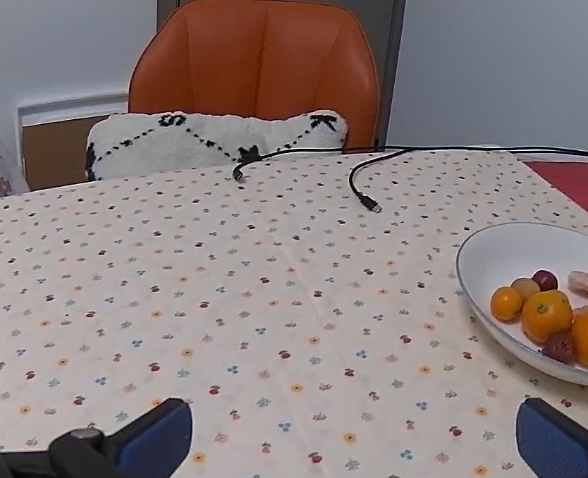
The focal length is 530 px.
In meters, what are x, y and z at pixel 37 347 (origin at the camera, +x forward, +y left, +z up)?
(0.336, 0.184, -0.073)

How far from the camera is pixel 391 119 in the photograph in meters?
1.967

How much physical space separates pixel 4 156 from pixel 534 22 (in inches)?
61.85

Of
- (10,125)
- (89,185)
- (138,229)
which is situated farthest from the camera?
(10,125)

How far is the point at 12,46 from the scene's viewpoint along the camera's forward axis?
1440mm

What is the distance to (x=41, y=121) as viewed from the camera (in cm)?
151.6

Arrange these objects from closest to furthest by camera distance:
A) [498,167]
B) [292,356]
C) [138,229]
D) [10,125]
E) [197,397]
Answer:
[197,397]
[292,356]
[138,229]
[498,167]
[10,125]

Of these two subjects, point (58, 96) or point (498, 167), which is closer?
point (498, 167)

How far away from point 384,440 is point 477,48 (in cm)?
141.6

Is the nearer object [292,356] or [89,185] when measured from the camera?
[292,356]

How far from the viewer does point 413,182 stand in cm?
60.2

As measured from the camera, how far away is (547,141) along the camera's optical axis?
3.971 ft

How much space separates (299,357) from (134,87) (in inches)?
29.72

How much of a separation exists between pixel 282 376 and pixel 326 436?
0.055 meters

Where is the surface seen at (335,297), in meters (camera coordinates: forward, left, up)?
(0.404, -0.032, -0.045)

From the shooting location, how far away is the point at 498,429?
0.291 m

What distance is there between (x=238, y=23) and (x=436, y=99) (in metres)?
0.910

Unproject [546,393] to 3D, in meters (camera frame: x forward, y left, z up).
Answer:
(0.318, -0.171, -0.104)

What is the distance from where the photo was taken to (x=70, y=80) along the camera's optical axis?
157.0cm

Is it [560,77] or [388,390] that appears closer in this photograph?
[388,390]

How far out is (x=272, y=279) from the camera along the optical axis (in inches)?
16.58

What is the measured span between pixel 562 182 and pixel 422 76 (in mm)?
1179

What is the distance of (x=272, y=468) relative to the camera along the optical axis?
0.879 feet
